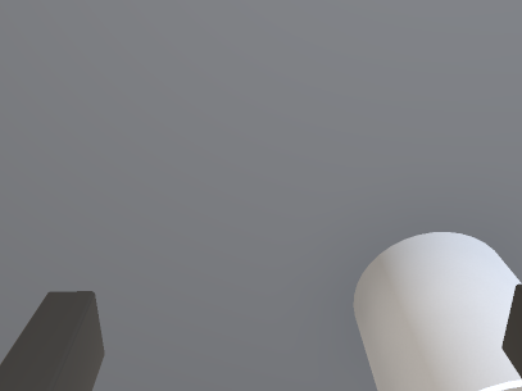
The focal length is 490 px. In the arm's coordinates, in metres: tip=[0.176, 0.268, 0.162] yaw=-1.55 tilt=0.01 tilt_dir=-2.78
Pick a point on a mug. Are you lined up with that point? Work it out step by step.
Mug: at (448, 351)
Spot straight below the gripper: (270, 116)
Offset right in the picture ≈ 0.057 m
Offset up in the picture ≈ -0.063 m
Picture right, in the arm's axes = (cos(yaw), sin(yaw)) = (cos(-1.55), sin(-1.55)) = (0.021, -1.000)
Picture up, in the arm's axes = (-sin(yaw), cos(yaw)) = (1.000, 0.021)
Move = offset right · picture right + offset up · picture up = 0.057 · (0.021, -1.000) + (-0.063) · (1.000, 0.021) = (-0.062, -0.058) m
Target = tip + move = (0.176, 0.268) + (-0.062, -0.058) = (0.114, 0.210) m
Distance to move = √((-0.062)² + (-0.058)²) = 0.085 m
Lined up (within 0.02 m)? 0.085 ≥ 0.02, so no
